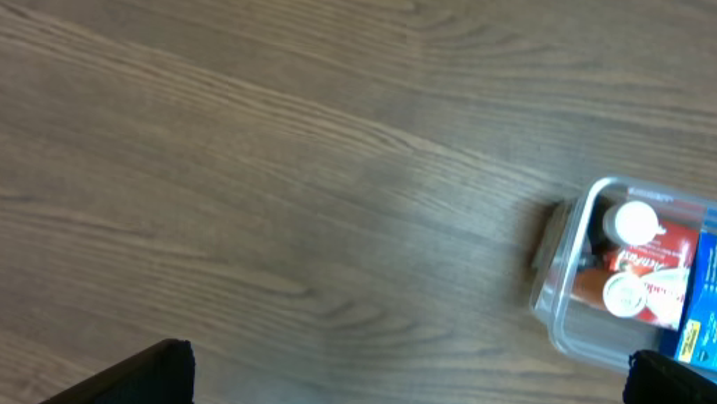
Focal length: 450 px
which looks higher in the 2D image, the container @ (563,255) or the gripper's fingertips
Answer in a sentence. In the 2D image, the container @ (563,255) appears higher than the gripper's fingertips.
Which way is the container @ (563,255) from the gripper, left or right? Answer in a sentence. The answer is right.
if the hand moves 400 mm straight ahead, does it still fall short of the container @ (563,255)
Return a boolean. false
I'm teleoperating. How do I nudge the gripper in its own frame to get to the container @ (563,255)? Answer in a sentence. Go 118 mm to the right, 113 mm down and 222 mm forward.
